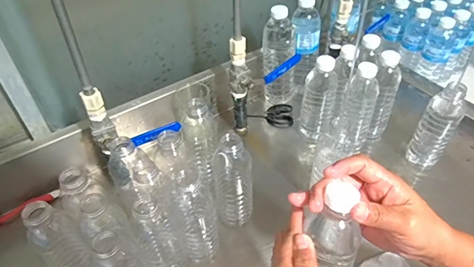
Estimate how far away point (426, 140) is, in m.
0.607
